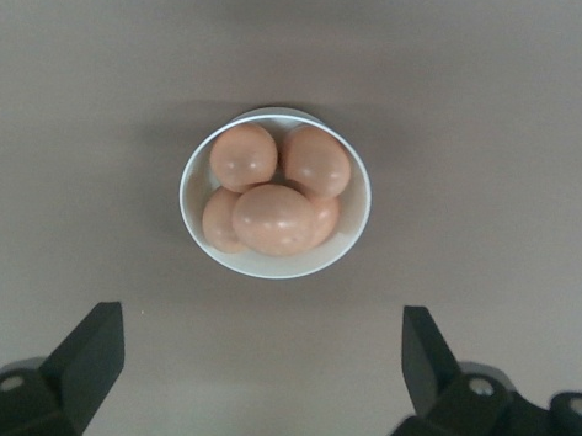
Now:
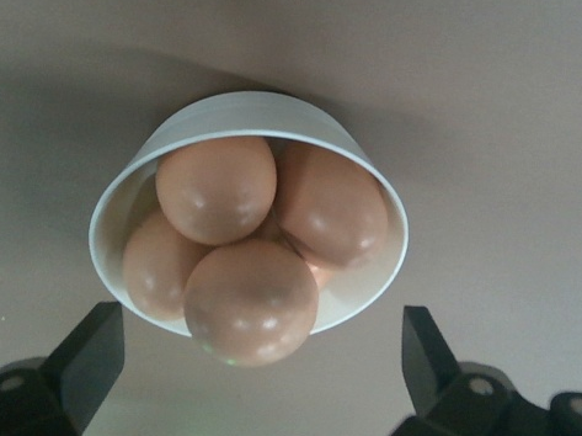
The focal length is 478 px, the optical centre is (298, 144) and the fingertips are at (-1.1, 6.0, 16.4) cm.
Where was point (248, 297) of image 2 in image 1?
[267, 210]
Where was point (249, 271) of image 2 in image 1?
[266, 197]
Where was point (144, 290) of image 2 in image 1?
[217, 236]
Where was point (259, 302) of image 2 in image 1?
[274, 213]
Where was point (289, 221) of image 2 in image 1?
[290, 172]
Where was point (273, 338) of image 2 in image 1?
[289, 233]
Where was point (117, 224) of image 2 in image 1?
[197, 203]
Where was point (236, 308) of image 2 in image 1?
[262, 218]
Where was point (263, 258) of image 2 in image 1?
[275, 191]
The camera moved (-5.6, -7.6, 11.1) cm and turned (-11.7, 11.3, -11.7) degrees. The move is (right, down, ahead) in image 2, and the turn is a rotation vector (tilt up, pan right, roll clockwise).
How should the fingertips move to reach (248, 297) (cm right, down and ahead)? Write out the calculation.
Same point in image 1: (267, 210)
Lens distortion: small
Without the rotation = (267, 210) rotated by (11.7, -11.3, 11.7) degrees = (167, 95)
Shift in y = 95 − 297 = -202 px
Pixels from centre = 95 − 144 = -49 px
Depth = (focal length × move down − pixels from centre × move ahead) ÷ shift = (478 × (-7.6) − (-49) × 11.1) ÷ (-202) = (-3632.8 − (-543.9)) ÷ (-202) = -3088.9 ÷ (-202) = 15.3 cm
Right of the camera = (x − centre x) × depth ÷ focal length = (248 − 298) × 15.3 ÷ 478 = -1.6 cm
Down from the camera = (y − centre y) × depth ÷ focal length = (297 − 144) × 15.3 ÷ 478 = 4.9 cm
From the fingertips = (right, down, depth) − fingertips = (-1.6, 4.9, 15.3) − (-1.1, 6.0, 16.4) = (-0.5, -1.1, -1.1) cm
Between the fingers? maybe
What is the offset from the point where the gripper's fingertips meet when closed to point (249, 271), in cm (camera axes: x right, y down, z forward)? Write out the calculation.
Same point in image 1: (266, 197)
Lens distortion: small
Without the rotation = (266, 197) rotated by (11.7, -11.3, 11.7) degrees = (169, 82)
Shift in y = 82 − 271 = -189 px
Pixels from centre = 82 − 144 = -62 px
Depth = (focal length × move down − pixels from centre × move ahead) ÷ shift = (478 × (-7.6) − (-62) × 11.1) ÷ (-189) = (-3632.8 − (-688.2)) ÷ (-189) = -2944.6 ÷ (-189) = 15.6 cm
Right of the camera = (x − centre x) × depth ÷ focal length = (249 − 298) × 15.6 ÷ 478 = -1.6 cm
Down from the camera = (y − centre y) × depth ÷ focal length = (271 − 144) × 15.6 ÷ 478 = 4.1 cm
From the fingertips = (right, down, depth) − fingertips = (-1.6, 4.1, 15.6) − (-1.1, 6.0, 16.4) = (-0.5, -1.9, -0.8) cm
Between the fingers? no
